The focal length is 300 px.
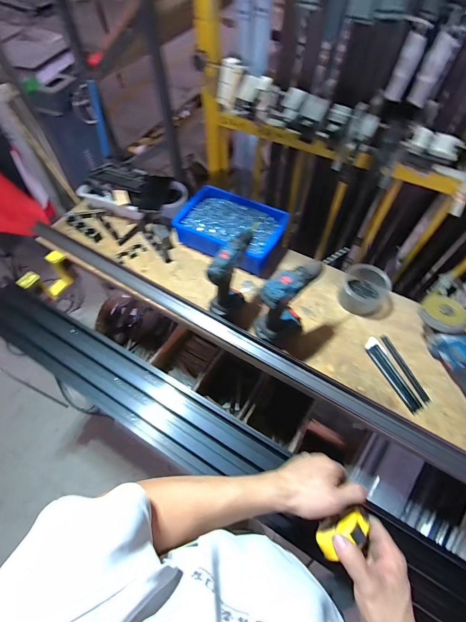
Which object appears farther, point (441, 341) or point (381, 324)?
point (381, 324)

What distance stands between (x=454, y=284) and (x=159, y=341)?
44.03 inches

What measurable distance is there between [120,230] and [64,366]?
45.6 centimetres

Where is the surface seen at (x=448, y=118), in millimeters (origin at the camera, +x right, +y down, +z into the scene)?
(598, -534, 831)

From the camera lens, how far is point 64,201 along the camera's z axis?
109.1 centimetres

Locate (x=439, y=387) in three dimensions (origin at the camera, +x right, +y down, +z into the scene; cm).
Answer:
(48.6, 18.0, 69.9)

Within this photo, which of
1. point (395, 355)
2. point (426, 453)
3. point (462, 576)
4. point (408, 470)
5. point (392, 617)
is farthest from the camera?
point (408, 470)

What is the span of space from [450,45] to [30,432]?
217.1 centimetres

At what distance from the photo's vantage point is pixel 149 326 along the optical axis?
1473mm

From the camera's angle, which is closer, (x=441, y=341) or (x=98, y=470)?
(x=441, y=341)

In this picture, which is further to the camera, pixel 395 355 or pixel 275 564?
pixel 395 355

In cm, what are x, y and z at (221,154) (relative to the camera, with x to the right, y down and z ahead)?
(-3.9, -52.5, 100.4)

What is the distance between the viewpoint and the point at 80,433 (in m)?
1.54

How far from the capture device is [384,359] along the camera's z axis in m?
0.73

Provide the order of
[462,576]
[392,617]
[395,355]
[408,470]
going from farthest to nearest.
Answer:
[408,470] > [395,355] > [462,576] > [392,617]

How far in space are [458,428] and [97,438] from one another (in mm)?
1547

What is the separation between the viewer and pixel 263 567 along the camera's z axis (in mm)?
329

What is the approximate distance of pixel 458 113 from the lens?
806 millimetres

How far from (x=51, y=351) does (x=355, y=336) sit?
77.8cm

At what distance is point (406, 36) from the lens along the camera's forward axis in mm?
677

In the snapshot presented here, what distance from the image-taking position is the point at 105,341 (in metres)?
0.75

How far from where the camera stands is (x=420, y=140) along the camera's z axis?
2.149 feet

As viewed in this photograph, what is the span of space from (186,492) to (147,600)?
0.590 ft
